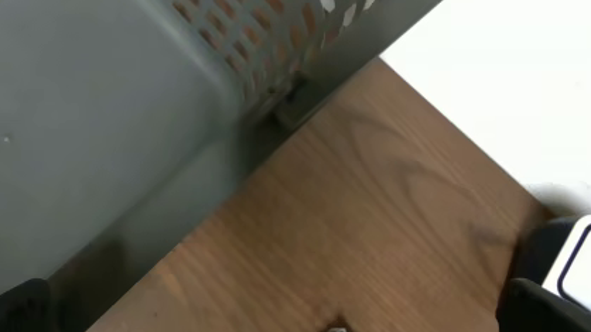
Is the camera more than 10 inches away from point column 509, row 232? Yes or no? Answer: yes
Let me know the depth of point column 135, row 86. [inches] Answer: about 15.2 inches
Along the optical axis, what's the offset from point column 78, row 195 to point column 477, row 31, in inches? Answer: about 4.5 inches
So how far away from us is point column 453, row 281 in this picture, in inches? Answer: about 19.5 inches
